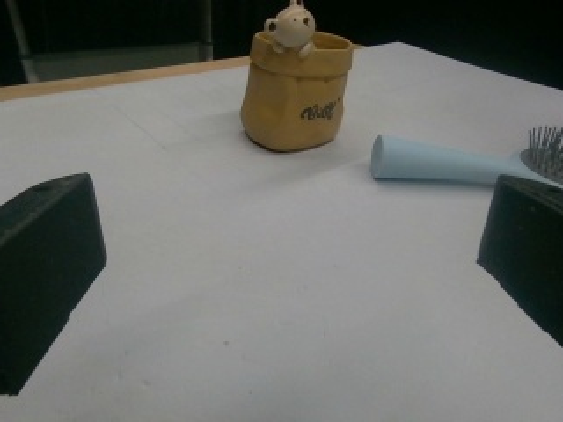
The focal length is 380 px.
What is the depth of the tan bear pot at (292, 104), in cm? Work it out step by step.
Real size ≈ 7.3 cm
Edges: (249, 83), (342, 98)
Size in pixels = √((342 − 249)² + (98 − 83)²) = 94 px
Distance = focal length × real size / size in pixels = 380 × 7.3 / 94 = 29.5 cm
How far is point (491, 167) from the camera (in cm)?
27.5
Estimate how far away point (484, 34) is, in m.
0.726
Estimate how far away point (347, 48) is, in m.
0.280
